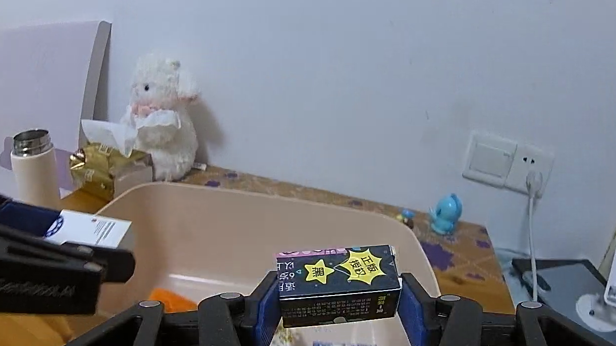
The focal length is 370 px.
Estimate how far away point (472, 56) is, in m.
0.579
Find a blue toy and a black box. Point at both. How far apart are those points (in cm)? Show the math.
Blue toy: pixel (447, 212), depth ≈ 60.9 cm
Black box: pixel (350, 283), depth ≈ 13.0 cm
Difference in the image plane ≈ 17.8 cm
Depth difference = 60.9 - 13.0 = 47.9 cm
Straight-line distance = √(difference in the image plane² + depth difference²) = √(17.8² + 47.9²) = 51.1 cm
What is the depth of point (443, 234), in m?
0.621
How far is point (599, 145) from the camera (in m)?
0.593
